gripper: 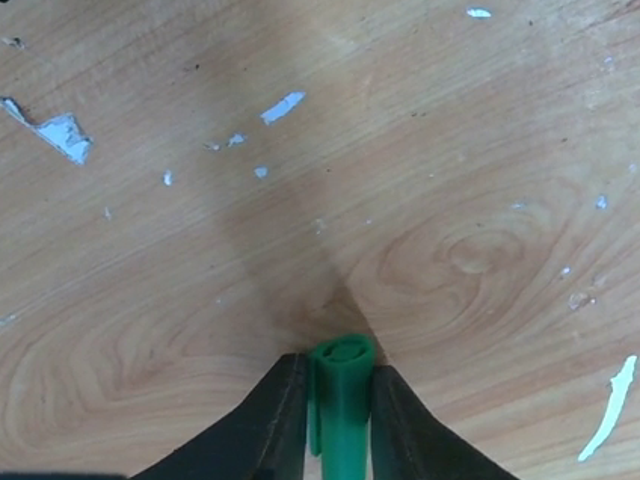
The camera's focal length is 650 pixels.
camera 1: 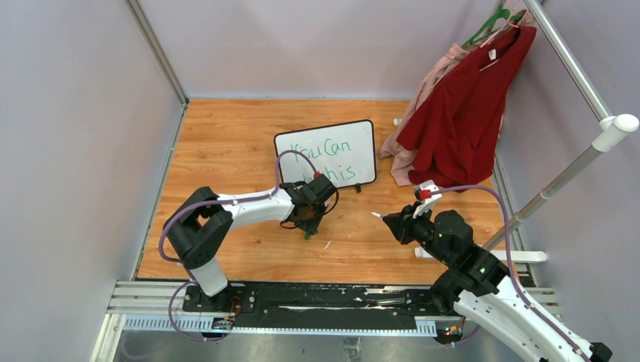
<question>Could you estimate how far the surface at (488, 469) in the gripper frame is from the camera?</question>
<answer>0.082 m.</answer>
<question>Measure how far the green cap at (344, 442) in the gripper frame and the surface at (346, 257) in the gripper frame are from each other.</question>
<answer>0.043 m.</answer>
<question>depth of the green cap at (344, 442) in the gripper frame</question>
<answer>0.145 m.</answer>
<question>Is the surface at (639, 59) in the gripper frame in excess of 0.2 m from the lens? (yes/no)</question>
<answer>No.</answer>
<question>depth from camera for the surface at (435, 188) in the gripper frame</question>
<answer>0.128 m.</answer>
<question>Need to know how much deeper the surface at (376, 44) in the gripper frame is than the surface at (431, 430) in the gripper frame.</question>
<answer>0.021 m.</answer>
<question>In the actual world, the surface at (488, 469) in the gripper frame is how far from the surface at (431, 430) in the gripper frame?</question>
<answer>0.015 m.</answer>
